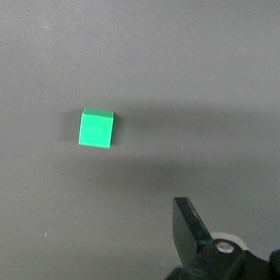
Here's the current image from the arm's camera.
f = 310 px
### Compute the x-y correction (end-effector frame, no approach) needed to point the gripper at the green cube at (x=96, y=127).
0.1 in to the right / 0.7 in up

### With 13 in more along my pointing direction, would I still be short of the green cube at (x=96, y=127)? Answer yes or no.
no

